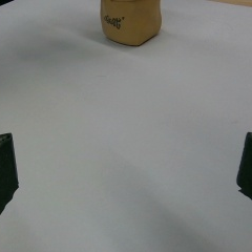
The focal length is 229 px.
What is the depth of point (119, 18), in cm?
28.4
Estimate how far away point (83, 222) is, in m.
0.152
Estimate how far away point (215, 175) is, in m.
0.159
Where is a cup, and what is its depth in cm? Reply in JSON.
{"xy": [130, 20], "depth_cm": 28.0}
